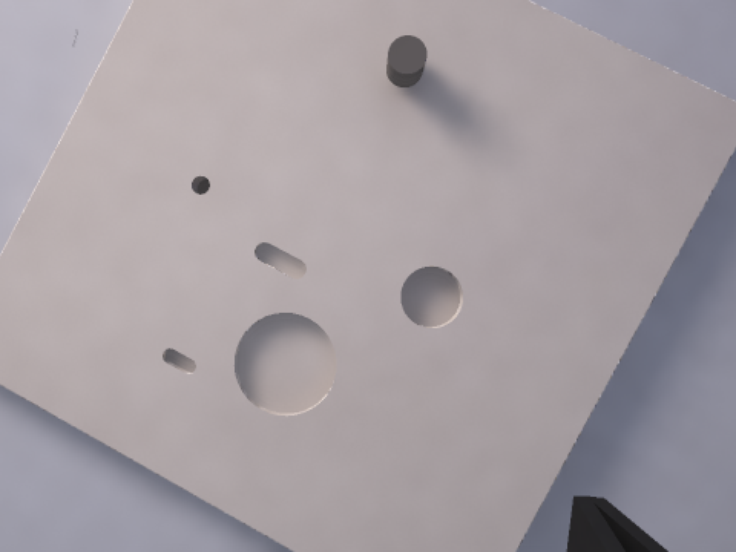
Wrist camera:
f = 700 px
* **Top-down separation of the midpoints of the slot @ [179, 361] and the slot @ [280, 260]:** 0.04 m
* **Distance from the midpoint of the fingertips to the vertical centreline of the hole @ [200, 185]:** 0.07 m
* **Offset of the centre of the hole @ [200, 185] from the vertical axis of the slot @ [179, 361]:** 0.05 m
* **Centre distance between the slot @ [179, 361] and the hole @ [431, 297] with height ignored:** 0.08 m
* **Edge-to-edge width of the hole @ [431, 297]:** 0.02 m
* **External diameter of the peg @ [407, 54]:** 0.01 m
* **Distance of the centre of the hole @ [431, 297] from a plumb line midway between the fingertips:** 0.04 m
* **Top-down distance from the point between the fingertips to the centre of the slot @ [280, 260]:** 0.04 m
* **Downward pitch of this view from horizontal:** 89°
